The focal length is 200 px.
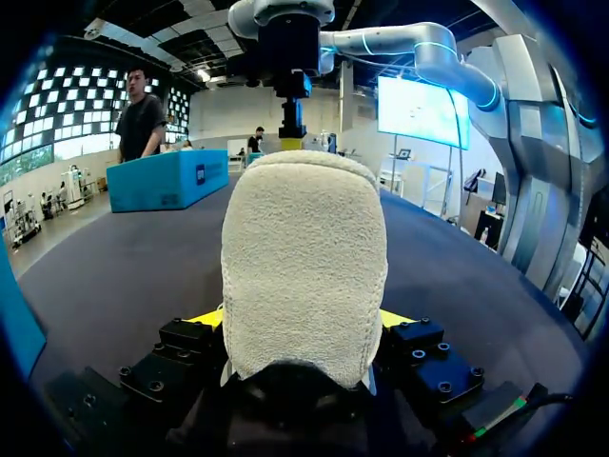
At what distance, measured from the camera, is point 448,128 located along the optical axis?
4.585 feet

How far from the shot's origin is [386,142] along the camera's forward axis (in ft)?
13.532

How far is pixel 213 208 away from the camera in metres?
0.428

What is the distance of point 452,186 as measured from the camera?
103.02 inches

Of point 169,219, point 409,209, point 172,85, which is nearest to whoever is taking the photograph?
point 169,219

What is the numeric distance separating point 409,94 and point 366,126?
3680mm

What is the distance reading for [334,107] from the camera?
572.4 cm

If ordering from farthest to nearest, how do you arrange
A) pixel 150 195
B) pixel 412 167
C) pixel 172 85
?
pixel 172 85
pixel 412 167
pixel 150 195

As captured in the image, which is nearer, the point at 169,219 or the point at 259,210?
the point at 259,210

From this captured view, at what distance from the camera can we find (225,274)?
6.6 cm

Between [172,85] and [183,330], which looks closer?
[183,330]

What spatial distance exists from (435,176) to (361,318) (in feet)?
11.871

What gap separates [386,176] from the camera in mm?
3488

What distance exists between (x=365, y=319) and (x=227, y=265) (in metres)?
0.051

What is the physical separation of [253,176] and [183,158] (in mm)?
442

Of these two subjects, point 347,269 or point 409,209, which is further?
point 409,209

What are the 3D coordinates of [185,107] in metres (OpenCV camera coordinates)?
(-4.275, -4.591, 5.323)

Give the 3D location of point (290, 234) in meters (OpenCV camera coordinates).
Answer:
(-0.004, 0.000, 0.063)

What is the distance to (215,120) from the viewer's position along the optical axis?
19.416 ft

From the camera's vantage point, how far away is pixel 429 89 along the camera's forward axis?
133.5cm

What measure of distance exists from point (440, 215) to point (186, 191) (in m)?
3.328

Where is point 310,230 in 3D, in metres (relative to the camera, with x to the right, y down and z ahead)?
(0.003, -0.001, 0.063)
